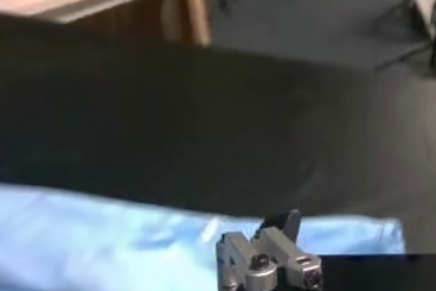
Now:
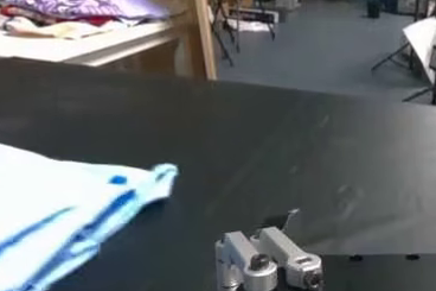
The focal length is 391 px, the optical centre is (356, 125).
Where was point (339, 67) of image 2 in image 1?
[340, 18]
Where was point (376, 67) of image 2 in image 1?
[378, 19]
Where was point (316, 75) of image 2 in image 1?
[316, 26]
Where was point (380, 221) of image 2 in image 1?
[335, 204]
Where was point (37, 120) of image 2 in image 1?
[2, 83]
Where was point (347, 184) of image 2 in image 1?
[308, 163]
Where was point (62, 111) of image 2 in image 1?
[29, 73]
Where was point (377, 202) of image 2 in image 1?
[335, 184]
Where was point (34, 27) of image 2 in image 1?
out of view
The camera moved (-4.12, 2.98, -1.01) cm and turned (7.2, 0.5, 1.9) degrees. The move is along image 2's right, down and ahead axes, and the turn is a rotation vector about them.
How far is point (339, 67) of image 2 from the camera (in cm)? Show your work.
Match in image 1: (340, 18)
Lens distortion: small
With the camera's turn undone = (340, 18) rotated by (-7.2, -0.5, -1.9) degrees = (334, 70)
Disparity in x = 334 - 339 = -5 px, too small to triangulate
Depth ≈ 350.1 cm
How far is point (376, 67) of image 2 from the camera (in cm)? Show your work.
Match in image 1: (378, 19)
Lens distortion: small
With the camera's turn undone = (378, 19) rotated by (-7.2, -0.5, -1.9) degrees = (371, 70)
Disparity in x = 371 - 376 = -5 px, too small to triangulate
Depth ≈ 348.4 cm
